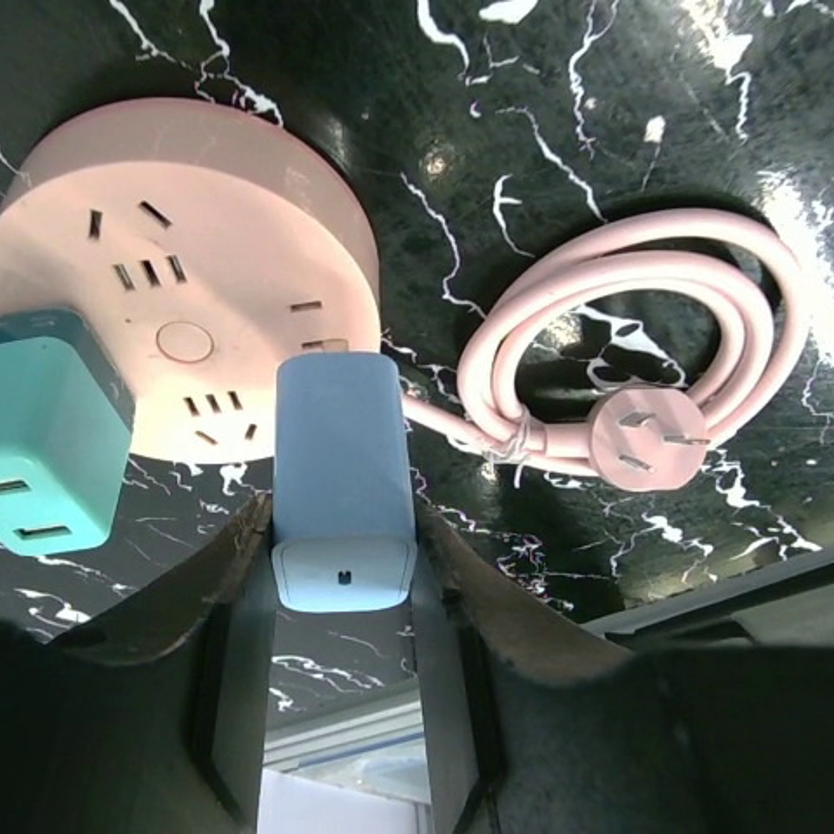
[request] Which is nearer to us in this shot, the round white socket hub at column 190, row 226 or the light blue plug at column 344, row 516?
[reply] the light blue plug
